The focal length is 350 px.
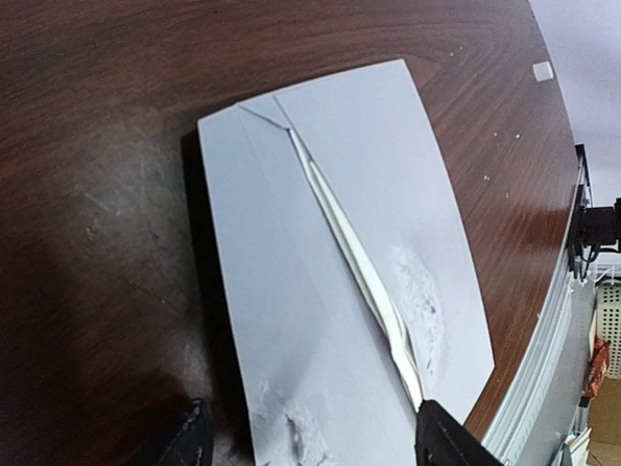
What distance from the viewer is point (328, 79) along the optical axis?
136mm

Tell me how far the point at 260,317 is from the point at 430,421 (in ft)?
0.20

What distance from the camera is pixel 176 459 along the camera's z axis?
0.07 m

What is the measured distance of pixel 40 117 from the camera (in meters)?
0.07

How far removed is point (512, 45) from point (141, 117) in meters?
0.40

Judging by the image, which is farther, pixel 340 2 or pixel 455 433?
pixel 340 2

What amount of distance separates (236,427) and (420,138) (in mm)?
155

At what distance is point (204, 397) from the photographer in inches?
3.94

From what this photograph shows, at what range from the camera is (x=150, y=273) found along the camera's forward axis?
0.09 metres

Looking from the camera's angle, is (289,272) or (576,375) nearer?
(289,272)

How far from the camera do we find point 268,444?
0.10 m

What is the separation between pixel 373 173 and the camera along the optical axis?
0.14 meters

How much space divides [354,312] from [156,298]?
0.07 m

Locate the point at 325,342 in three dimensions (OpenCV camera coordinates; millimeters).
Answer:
(5, 40, 125)

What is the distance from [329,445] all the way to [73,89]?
15.2 centimetres

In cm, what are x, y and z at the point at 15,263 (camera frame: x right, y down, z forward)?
(-7.7, 0.8, 6.9)

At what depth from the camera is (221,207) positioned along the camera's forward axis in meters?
0.10

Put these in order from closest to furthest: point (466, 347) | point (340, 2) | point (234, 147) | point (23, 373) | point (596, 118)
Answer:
point (23, 373), point (234, 147), point (340, 2), point (466, 347), point (596, 118)

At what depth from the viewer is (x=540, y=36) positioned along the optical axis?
43.6 cm

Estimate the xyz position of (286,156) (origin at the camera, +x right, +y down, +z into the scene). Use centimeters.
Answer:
(-0.8, -2.6, 11.7)

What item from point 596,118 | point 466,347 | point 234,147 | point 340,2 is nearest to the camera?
point 234,147

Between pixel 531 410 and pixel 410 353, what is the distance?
28.9cm

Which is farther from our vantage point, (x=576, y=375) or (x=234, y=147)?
(x=576, y=375)
